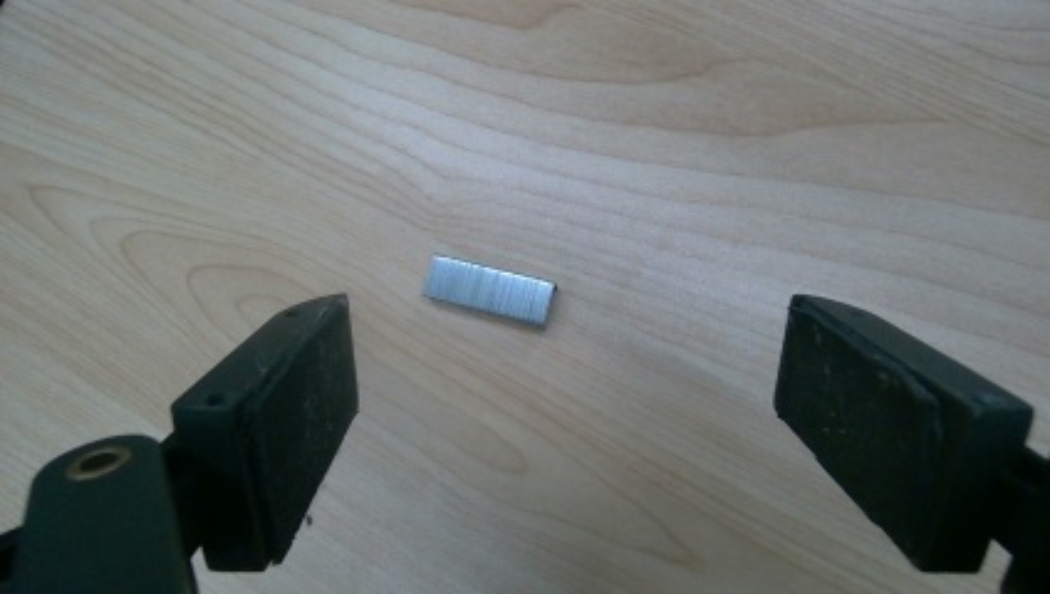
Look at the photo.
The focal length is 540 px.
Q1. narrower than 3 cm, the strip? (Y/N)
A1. Y

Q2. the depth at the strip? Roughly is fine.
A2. approximately 15 cm

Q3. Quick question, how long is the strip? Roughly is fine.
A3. approximately 4 cm

